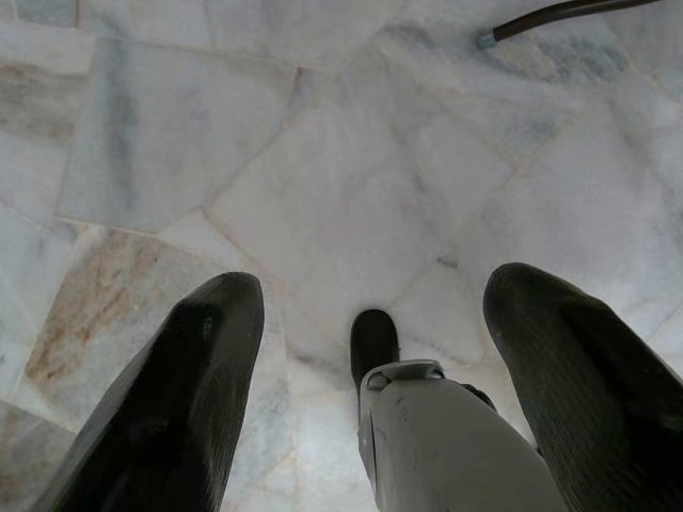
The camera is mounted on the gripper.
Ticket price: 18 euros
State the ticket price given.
18 euros
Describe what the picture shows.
Two dark gripper fingers and a grey part with a black rounded tip are seen over a pale marble surface of irregular pieces, with a dark cable-like object at the top right.
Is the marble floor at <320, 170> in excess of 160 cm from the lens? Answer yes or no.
No.
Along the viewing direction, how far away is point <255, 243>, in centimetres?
Roughly 67.6 cm.
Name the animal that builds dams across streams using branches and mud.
The beaver
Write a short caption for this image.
A gripper's view over a pale, veined marble surface.
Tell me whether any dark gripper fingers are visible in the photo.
Yes, they are.
